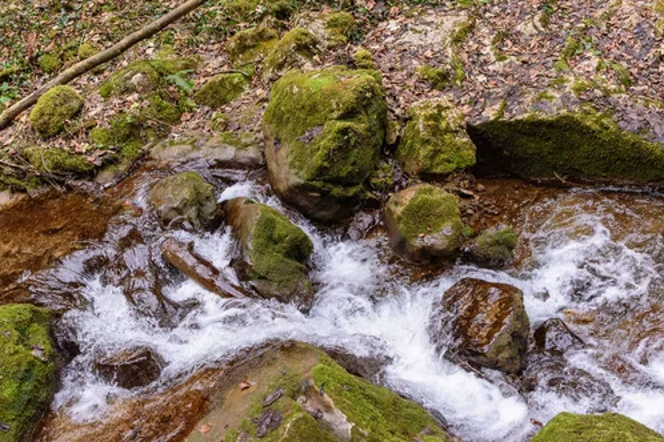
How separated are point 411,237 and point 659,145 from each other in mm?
3430

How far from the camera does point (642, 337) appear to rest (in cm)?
542

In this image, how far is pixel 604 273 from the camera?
6126 mm

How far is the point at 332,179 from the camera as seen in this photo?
273 inches

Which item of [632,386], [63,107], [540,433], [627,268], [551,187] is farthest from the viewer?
[63,107]

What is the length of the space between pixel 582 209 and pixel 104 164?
288 inches

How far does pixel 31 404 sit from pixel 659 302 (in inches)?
265

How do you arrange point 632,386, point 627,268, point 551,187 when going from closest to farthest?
point 632,386 < point 627,268 < point 551,187

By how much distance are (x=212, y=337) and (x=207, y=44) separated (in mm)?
6293

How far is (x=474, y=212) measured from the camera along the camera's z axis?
7.04 meters

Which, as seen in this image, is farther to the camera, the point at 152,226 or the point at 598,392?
the point at 152,226

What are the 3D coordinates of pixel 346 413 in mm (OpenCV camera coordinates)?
(106, 1459, 3986)

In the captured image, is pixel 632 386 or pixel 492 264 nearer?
pixel 632 386

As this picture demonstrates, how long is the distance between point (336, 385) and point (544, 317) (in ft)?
9.38

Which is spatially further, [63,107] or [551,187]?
[63,107]

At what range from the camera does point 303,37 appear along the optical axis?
8.66m

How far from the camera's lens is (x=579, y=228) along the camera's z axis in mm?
6650

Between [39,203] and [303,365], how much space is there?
6146mm

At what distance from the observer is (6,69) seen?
34.2ft

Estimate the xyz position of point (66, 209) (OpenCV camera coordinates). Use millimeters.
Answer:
(-4201, -181, 8264)

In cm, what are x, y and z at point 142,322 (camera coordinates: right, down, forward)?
(-234, 125, 645)

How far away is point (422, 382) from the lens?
5.50 meters

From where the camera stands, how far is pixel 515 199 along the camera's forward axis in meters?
7.22
